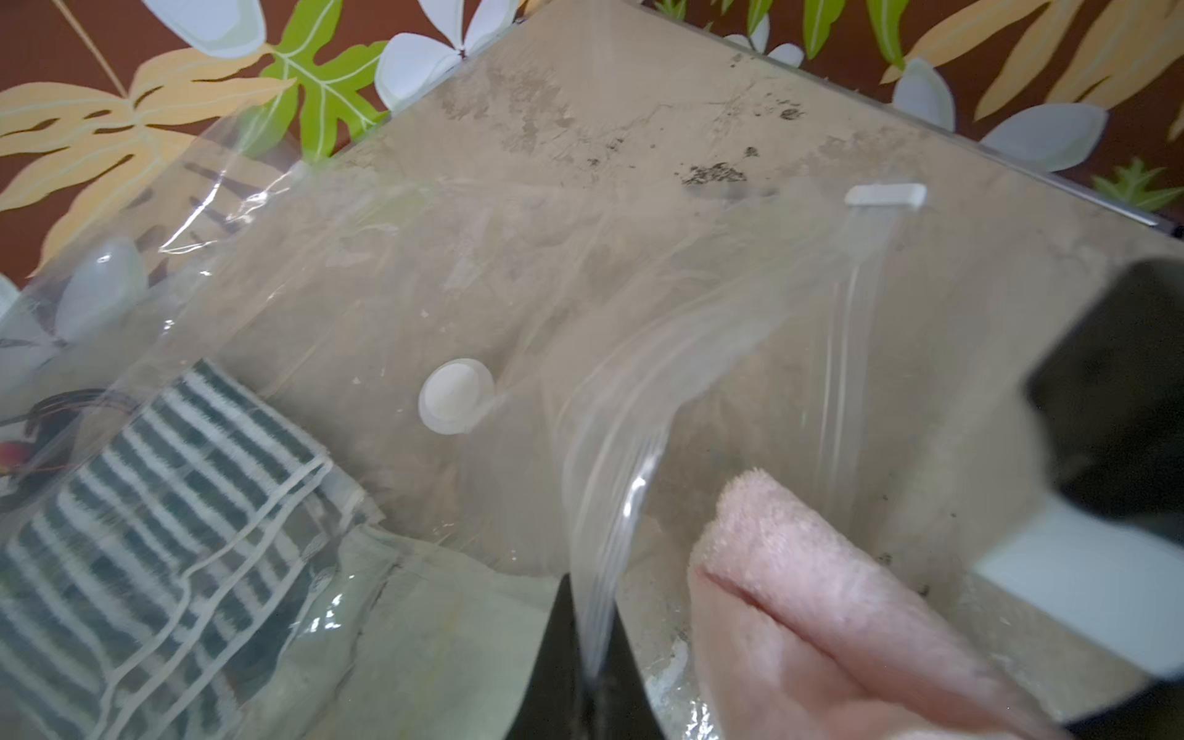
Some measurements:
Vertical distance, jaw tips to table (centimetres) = 17
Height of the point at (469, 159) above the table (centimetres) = 0
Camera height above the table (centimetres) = 28
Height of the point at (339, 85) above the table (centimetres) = 3
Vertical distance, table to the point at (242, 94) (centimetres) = 7
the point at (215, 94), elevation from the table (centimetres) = 8
